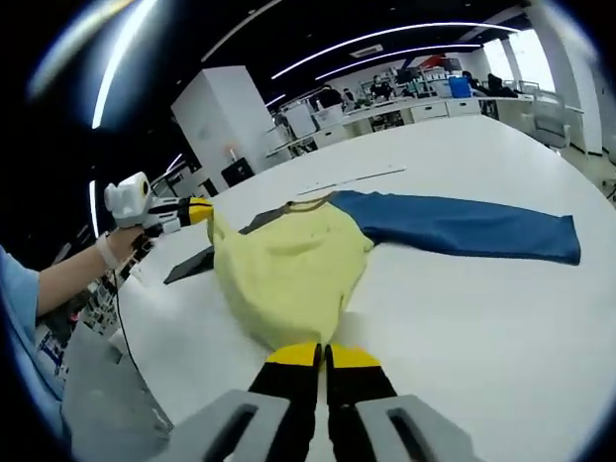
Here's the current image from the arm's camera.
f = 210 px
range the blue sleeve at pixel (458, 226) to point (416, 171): 223 mm
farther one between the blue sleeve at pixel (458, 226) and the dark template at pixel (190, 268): the dark template
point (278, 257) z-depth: 285 mm
